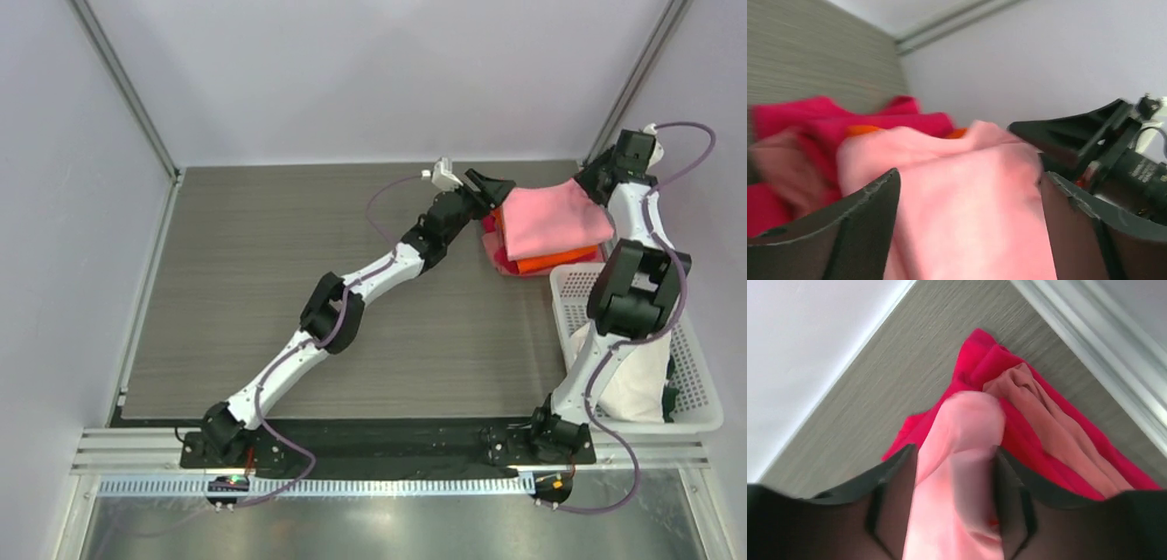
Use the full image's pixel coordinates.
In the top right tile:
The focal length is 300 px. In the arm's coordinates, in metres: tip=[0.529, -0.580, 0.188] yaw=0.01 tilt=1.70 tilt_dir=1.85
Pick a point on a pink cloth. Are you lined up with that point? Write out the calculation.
Pink cloth: at (964, 178)
Going straight down, the gripper lands at: (756, 261)
Gap right in the picture: about 0.043 m
Gap up in the picture: about 0.060 m
Picture right, in the arm's axes = (cos(yaw), sin(yaw)) = (cos(0.01), sin(0.01)) = (1.000, 0.010)
Picture up, in the arm's axes = (-sin(yaw), cos(yaw)) = (-0.010, 1.000)
Move = gap right * picture right + gap up * picture up = 0.043 * (1.000, 0.010) + 0.060 * (-0.010, 1.000) = (0.042, 0.060) m
Target = tip + move = (0.529, -0.580) + (0.042, 0.060) = (0.571, -0.520) m
Distance to move = sqrt(0.042^2 + 0.060^2) = 0.073 m
Lined up (within 0.02 m)? 0.073 >= 0.02, so no
